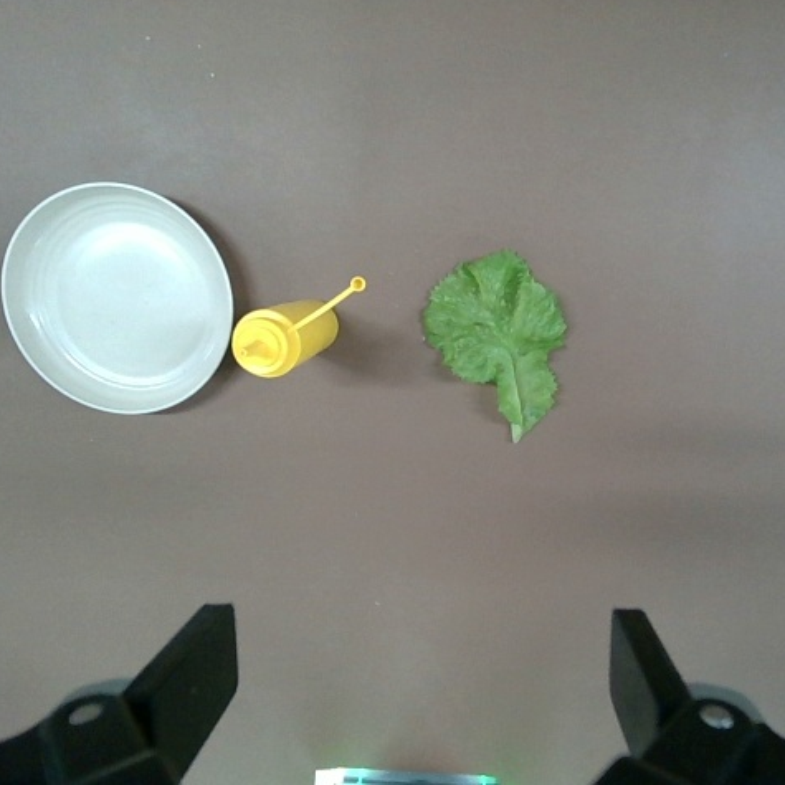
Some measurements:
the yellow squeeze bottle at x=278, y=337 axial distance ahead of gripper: 275 mm
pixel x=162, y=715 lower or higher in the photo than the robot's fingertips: lower
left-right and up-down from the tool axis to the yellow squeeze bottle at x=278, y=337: left: 116 mm / up: 64 mm
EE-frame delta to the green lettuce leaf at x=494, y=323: right: 35 mm / up: 73 mm / forward: 413 mm
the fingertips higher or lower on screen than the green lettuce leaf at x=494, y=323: lower
